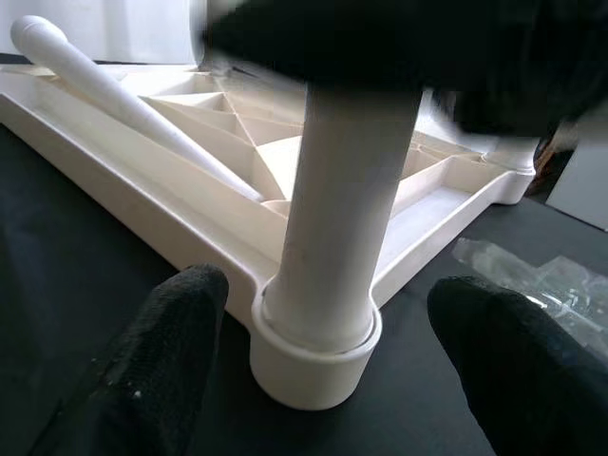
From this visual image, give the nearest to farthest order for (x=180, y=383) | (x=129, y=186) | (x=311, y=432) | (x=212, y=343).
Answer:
(x=180, y=383) < (x=212, y=343) < (x=311, y=432) < (x=129, y=186)

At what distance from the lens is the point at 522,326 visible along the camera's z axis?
0.231 feet

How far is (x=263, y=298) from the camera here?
0.158m

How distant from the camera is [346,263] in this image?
0.131 meters

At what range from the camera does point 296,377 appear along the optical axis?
0.496ft

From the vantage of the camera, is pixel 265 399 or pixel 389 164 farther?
pixel 265 399

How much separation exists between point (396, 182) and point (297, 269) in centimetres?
4.5

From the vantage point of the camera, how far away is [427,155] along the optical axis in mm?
430

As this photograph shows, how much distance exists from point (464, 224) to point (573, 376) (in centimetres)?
30.4

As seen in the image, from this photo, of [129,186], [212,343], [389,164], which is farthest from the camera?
[129,186]

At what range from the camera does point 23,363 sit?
0.522ft

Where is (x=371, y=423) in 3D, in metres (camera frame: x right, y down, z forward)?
(0.026, 0.084, 0.168)

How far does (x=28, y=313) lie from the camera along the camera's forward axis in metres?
0.180

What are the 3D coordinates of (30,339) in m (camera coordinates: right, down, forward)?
(-0.122, 0.048, 0.169)

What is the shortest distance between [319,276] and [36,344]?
131mm

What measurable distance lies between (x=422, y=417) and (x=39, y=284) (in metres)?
0.198

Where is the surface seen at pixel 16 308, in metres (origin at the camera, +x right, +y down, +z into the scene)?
(-0.139, 0.037, 0.182)

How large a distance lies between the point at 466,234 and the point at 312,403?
0.252 meters

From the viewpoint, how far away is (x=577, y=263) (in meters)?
0.339

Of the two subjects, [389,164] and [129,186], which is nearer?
[389,164]

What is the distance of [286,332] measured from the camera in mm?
148

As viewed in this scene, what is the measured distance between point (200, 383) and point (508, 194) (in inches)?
16.87

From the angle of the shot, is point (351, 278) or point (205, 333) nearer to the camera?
point (205, 333)
